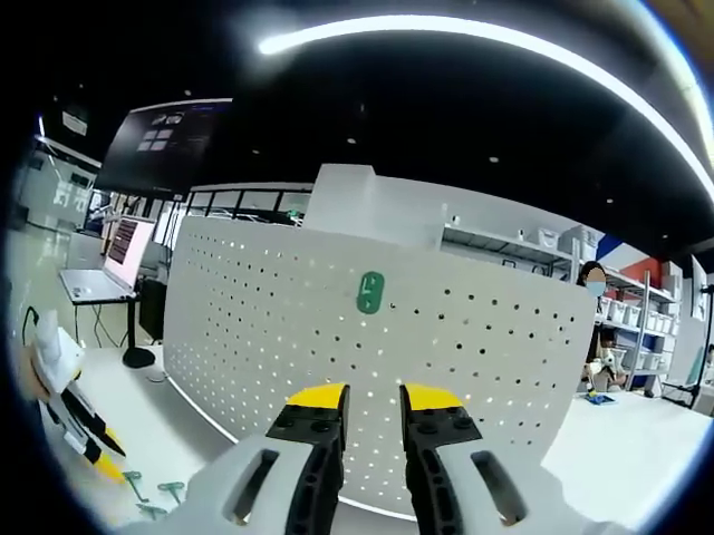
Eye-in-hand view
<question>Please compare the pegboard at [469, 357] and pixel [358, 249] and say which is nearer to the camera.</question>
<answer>The pegboard at [469, 357]</answer>
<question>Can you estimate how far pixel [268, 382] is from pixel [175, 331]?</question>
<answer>27 cm</answer>
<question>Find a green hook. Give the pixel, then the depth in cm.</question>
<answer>[370, 292], 25 cm</answer>
